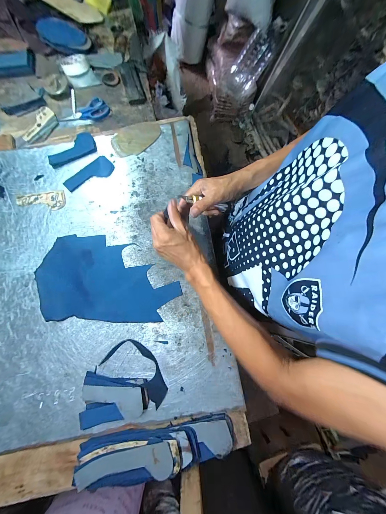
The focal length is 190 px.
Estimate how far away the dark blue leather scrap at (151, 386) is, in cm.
44.0
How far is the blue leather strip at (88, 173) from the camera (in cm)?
53.2
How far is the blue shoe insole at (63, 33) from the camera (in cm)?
64.8
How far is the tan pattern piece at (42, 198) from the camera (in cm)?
52.0
